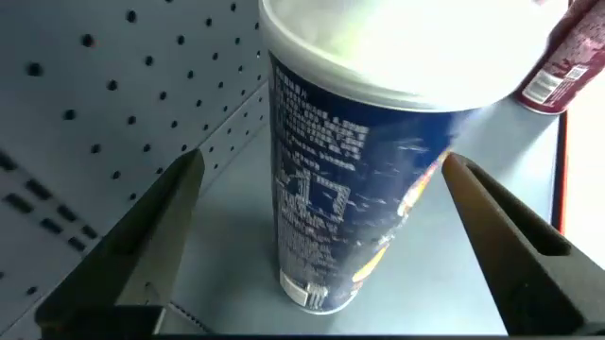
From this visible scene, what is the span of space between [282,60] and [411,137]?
0.04 m

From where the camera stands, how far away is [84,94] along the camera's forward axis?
0.511 ft

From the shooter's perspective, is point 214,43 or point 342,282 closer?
point 342,282

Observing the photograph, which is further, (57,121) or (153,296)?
(57,121)

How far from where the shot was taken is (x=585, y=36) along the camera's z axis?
299 mm

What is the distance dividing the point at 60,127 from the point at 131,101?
41 mm

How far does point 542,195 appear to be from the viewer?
29.3 cm

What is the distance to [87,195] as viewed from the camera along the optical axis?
18.0cm

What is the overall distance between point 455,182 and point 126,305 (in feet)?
0.36

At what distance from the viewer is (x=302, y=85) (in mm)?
73

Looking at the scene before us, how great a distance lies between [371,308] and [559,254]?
6.65 inches

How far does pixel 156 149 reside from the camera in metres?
0.21

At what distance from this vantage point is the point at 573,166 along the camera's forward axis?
1.055ft

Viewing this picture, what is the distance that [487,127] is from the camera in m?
0.34

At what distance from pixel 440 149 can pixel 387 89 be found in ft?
0.10

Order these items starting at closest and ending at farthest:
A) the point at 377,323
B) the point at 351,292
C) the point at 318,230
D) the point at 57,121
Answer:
the point at 318,230 < the point at 57,121 < the point at 351,292 < the point at 377,323

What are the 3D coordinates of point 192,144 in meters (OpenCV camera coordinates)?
(-0.086, -0.026, 0.246)

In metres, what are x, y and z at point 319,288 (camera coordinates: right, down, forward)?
(0.010, 0.062, 0.171)

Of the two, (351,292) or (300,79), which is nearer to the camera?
(300,79)

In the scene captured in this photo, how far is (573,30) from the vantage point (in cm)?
30.4

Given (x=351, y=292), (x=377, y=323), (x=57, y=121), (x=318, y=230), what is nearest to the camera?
(x=318, y=230)

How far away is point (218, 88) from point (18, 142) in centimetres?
13.8

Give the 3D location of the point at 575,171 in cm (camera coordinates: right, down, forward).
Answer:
(28.1, -0.6, 31.8)
